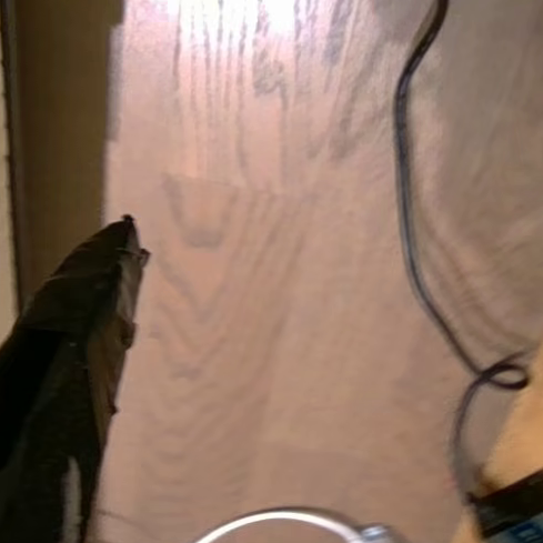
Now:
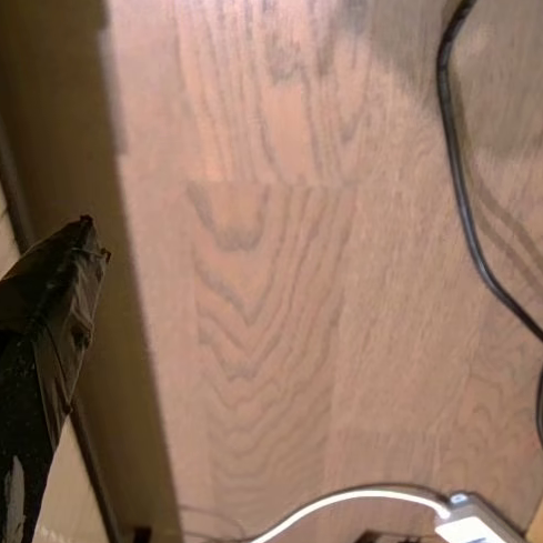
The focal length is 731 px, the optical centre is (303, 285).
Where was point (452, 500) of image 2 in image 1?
[366, 532]
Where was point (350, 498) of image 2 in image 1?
[269, 519]
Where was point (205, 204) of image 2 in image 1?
[179, 198]
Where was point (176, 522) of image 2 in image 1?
[96, 529]
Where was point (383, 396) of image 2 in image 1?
[314, 413]
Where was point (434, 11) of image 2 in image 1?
[400, 53]
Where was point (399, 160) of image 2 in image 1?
[355, 181]
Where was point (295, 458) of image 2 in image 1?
[224, 469]
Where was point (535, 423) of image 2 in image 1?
[451, 458]
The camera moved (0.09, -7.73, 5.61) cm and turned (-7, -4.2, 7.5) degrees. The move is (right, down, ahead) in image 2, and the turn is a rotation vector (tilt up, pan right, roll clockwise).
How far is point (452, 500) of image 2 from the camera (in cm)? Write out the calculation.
Match in image 1: (366, 532)
Lens distortion: small
Without the rotation = (366, 532) rotated by (7, 4.2, -7.5) degrees = (443, 425)
Disparity in y = 425 - 500 = -75 px
Pixels from centre = 425 - 285 = 140 px
Depth = (focal length * move down - pixels from centre * move ahead) / disparity = (731 * (-7.73) - 140 * 5.61) / (-75) = (-5650.63 - 785.4) / (-75) = -6436.03 / (-75) = 85.8 cm
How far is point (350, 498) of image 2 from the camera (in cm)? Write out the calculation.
Match in image 1: (269, 519)
Lens distortion: small
Without the rotation = (269, 519) rotated by (7, 4.2, -7.5) degrees = (347, 423)
Disparity in y = 423 - 498 = -75 px
Pixels from centre = 423 - 285 = 138 px
Depth = (focal length * move down - pixels from centre * move ahead) / disparity = (731 * (-7.73) - 138 * 5.61) / (-75) = (-5650.63 - 774.18) / (-75) = -6424.81 / (-75) = 85.7 cm
